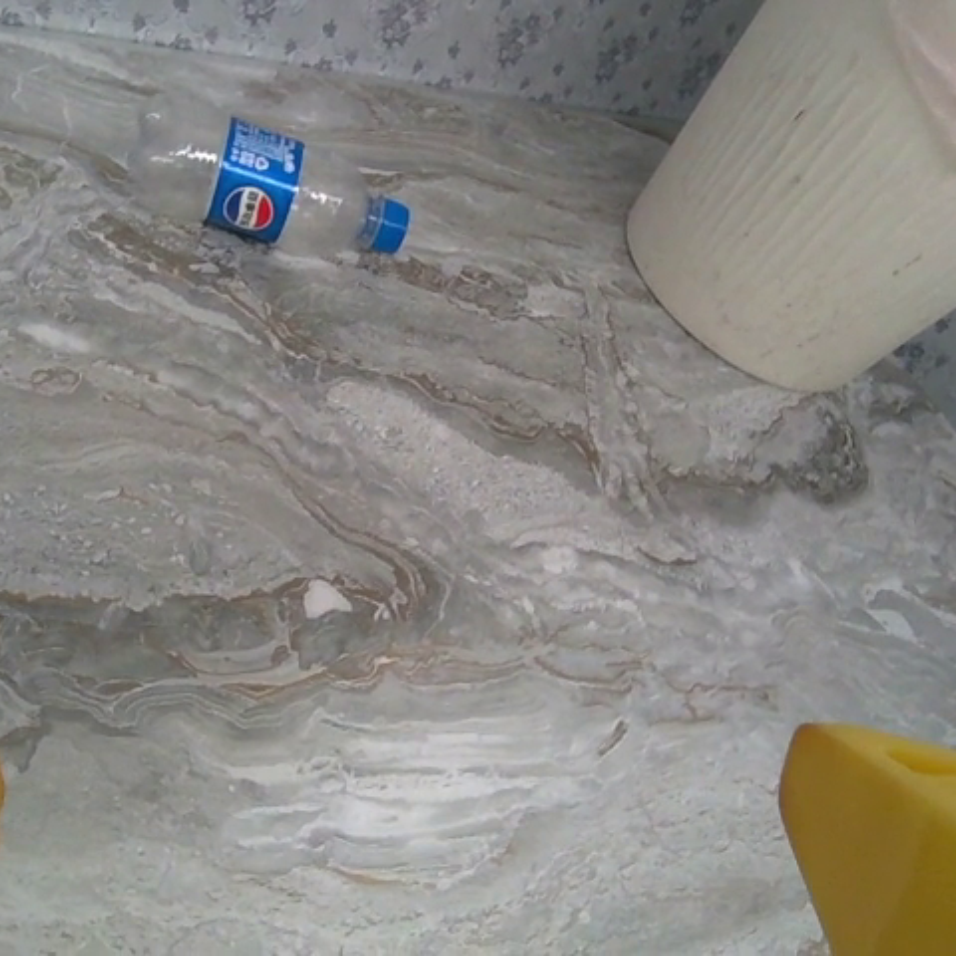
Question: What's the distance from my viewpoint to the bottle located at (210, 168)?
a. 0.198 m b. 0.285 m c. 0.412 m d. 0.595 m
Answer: c

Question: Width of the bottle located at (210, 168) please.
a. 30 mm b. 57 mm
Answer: b

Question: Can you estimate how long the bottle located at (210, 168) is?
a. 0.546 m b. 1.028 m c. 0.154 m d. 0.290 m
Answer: c

